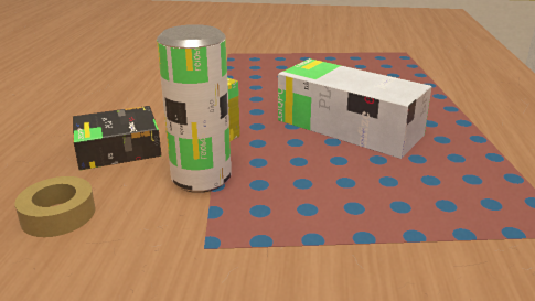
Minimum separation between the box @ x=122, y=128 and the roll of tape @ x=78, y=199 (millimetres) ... 40
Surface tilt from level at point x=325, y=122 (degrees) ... 90
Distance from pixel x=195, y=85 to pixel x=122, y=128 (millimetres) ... 126
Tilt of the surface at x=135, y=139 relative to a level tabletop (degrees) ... 90
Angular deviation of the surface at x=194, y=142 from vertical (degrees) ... 0
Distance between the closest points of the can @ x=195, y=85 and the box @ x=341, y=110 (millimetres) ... 111
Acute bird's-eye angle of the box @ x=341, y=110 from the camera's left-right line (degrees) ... 36
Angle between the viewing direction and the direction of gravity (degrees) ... 61
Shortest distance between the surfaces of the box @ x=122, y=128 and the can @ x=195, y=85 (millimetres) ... 33
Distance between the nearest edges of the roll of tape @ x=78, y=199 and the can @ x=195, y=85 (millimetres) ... 65
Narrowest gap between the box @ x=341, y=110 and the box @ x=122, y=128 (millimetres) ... 134
